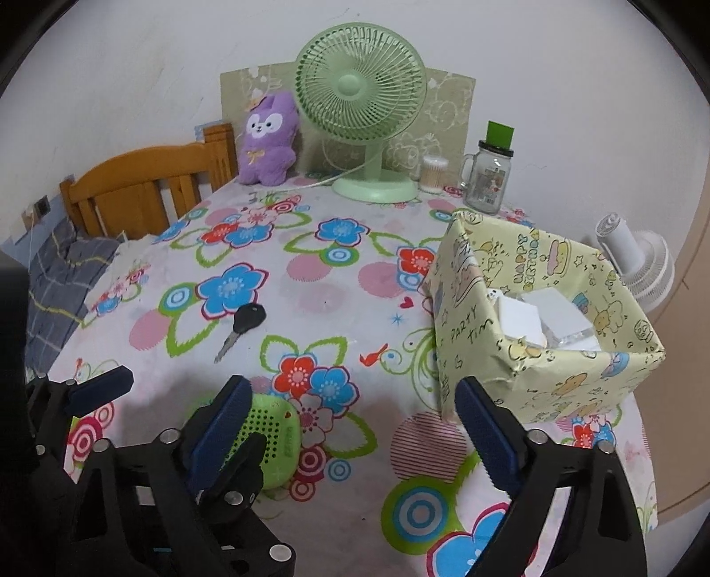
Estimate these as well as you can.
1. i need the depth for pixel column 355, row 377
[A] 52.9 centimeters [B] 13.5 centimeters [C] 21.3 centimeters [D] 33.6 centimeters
C
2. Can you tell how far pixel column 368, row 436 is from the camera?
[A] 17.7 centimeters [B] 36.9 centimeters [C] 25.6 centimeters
A
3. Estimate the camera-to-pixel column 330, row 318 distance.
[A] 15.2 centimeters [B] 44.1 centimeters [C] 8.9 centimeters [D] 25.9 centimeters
D
